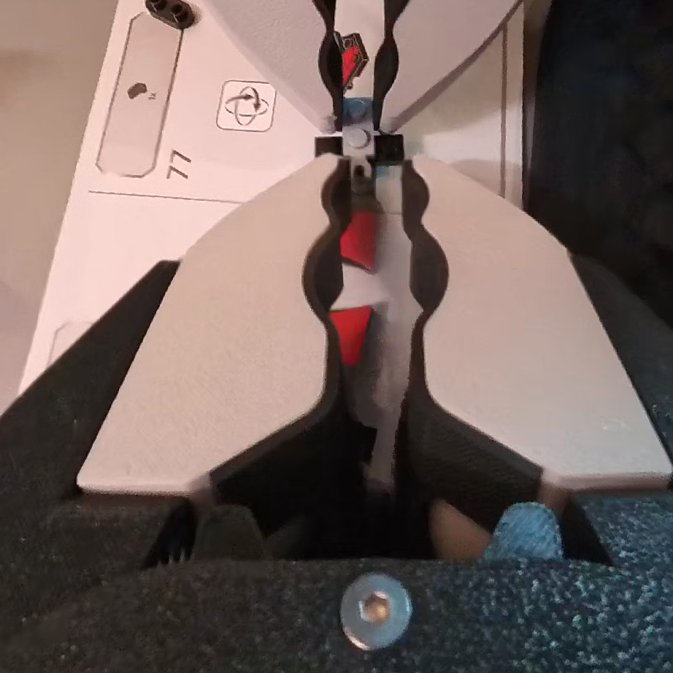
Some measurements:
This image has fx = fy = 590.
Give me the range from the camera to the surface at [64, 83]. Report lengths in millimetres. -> 172 millimetres
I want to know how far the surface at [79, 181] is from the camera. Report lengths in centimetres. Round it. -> 17 centimetres
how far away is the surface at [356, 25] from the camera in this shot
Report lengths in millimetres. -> 165 millimetres
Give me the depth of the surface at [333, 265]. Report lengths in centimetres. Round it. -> 10 centimetres
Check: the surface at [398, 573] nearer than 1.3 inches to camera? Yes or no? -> no
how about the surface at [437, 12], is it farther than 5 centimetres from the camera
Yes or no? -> yes
